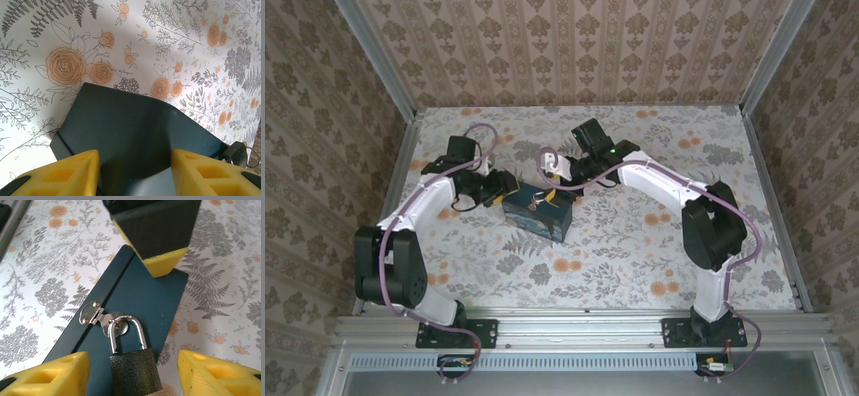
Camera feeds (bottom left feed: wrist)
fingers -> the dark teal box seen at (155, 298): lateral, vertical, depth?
right: 2 centimetres / up: 1 centimetre / forward: 6 centimetres
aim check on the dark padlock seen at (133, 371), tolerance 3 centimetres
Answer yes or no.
yes
